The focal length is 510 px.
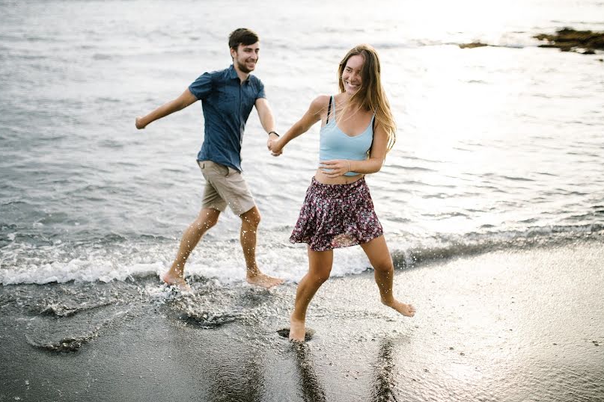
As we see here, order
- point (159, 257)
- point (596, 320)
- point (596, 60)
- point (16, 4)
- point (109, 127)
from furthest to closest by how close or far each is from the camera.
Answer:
point (16, 4) > point (596, 60) > point (109, 127) > point (159, 257) > point (596, 320)

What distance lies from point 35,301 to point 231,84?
256 centimetres

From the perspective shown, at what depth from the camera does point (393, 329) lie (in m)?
4.09

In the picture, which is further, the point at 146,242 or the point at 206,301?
the point at 146,242

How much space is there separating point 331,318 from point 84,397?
76.1 inches

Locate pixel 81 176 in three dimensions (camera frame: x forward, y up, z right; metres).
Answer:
(8.13, 0.39, -3.51)

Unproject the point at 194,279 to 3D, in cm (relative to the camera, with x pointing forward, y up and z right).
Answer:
(506, -78, -106)

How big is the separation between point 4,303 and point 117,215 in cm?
245

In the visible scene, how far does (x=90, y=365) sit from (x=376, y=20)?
159 feet

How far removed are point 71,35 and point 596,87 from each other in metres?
24.3

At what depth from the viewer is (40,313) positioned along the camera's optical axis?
4276 millimetres

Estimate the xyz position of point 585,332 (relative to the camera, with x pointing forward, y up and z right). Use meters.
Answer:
(4.01, -1.04, 2.23)

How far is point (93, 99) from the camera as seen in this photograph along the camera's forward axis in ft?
44.6

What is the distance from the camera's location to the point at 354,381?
11.3 ft

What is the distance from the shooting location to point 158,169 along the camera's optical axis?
857 centimetres

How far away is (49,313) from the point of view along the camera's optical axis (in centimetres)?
428

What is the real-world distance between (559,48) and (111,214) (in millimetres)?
28815

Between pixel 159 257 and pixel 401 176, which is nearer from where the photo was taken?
pixel 159 257

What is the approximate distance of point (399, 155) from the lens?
30.7 ft

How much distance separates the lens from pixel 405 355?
373cm

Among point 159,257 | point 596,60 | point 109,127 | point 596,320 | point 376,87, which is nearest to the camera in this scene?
point 376,87

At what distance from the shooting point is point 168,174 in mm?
8395

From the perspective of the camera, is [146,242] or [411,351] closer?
[411,351]
